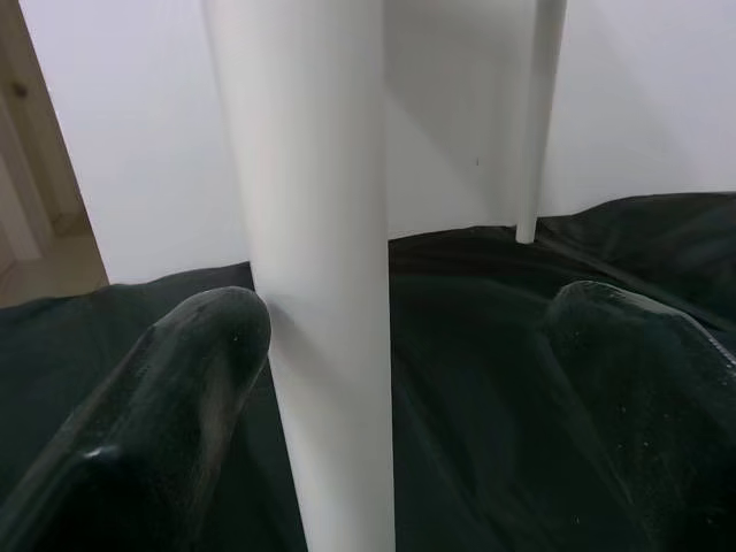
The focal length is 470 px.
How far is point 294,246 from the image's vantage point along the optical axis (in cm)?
9.7

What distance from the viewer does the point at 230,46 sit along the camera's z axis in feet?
0.28

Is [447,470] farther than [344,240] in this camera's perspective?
Yes

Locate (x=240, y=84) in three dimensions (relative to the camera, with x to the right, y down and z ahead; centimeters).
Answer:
(-2.4, -3.5, 8.6)

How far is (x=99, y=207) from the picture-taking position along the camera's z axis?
56.6 cm

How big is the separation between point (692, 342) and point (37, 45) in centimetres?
64.3

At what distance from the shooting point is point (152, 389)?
0.198 feet

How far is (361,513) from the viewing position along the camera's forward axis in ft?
0.43

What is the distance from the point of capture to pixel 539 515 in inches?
10.66

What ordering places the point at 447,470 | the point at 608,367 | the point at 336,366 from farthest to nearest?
the point at 447,470 > the point at 336,366 > the point at 608,367

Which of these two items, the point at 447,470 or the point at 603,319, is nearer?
the point at 603,319

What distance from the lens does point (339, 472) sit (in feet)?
0.40

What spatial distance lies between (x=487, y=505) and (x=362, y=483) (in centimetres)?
19.0

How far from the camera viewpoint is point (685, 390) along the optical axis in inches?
2.41

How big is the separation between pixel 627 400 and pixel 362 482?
7.7cm

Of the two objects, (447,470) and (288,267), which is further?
(447,470)

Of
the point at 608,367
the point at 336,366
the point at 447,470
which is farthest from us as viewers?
the point at 447,470

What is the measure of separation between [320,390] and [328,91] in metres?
0.07

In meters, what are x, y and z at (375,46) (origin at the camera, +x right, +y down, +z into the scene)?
(0.001, -0.043, 0.088)

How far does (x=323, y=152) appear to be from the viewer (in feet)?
0.29

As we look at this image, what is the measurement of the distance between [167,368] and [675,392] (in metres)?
0.07

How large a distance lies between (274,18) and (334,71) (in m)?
0.01

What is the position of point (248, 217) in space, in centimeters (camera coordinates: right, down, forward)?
(-2.6, -1.2, 10.0)
